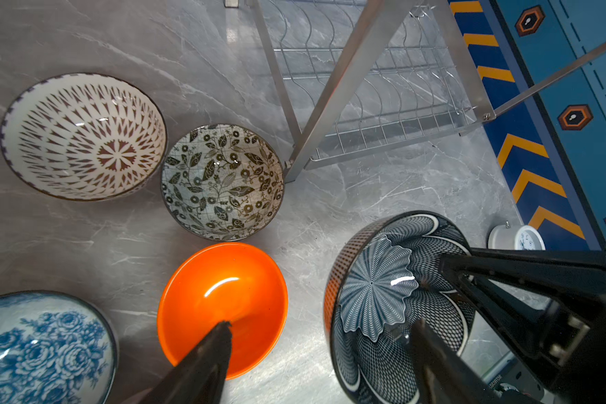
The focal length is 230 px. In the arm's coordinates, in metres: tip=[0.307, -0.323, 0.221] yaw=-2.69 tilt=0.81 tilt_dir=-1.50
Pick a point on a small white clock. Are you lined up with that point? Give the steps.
Small white clock: at (517, 237)
Spot straight below the gripper: (263, 295)
Gap right in the picture ~ 0.414 m
Gap up in the picture ~ 0.073 m
Picture right, in the arm's axes = (cos(yaw), sin(yaw)) = (cos(-2.69), sin(-2.69)) = (-0.900, -0.436)
Picture up, in the arm's axes = (-sin(yaw), cos(yaw)) = (0.436, -0.900)
Move = gap right * picture right + gap up * picture up = 0.414 * (-0.900, -0.436) + 0.073 * (0.436, -0.900) = (-0.341, -0.246) m
Goal = tip + move = (0.307, -0.323) + (-0.341, -0.246) = (-0.034, -0.569) m
Length of the move = sqrt((-0.341)**2 + (-0.246)**2) = 0.420 m
Lined up (within 0.02 m)? 0.420 >= 0.02, so no
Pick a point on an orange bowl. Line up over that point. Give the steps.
Orange bowl: at (222, 303)
Spot straight below the gripper: (263, 295)
Gap right in the picture ~ -0.041 m
Gap up in the picture ~ -0.008 m
Picture right, in the arm's axes = (cos(yaw), sin(yaw)) = (cos(-2.69), sin(-2.69)) = (-0.900, -0.436)
Picture up, in the arm's axes = (-sin(yaw), cos(yaw)) = (0.436, -0.900)
Move = gap right * picture right + gap up * picture up = -0.041 * (-0.900, -0.436) + (-0.008) * (0.436, -0.900) = (0.033, 0.025) m
Goal = tip + move = (0.307, -0.323) + (0.033, 0.025) = (0.340, -0.298) m
Length of the move = sqrt(0.033**2 + 0.025**2) = 0.041 m
Lined up to begin with (within 0.02 m)? 0.041 >= 0.02, so no
